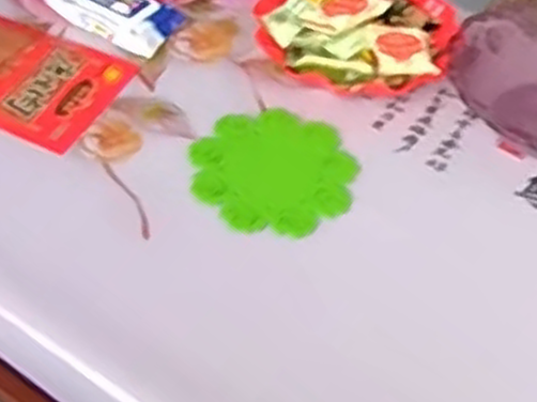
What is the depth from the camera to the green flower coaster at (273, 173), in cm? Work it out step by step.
Opposite edges: (191, 173), (358, 173)
True size across the line of sight ≈ 17.6 cm
Apparent size = 358 − 191 = 167 px
Focal length ≈ 850 px
Depth = focal length × true size ÷ apparent size = 850 × 17.6 ÷ 167 = 89.6 cm
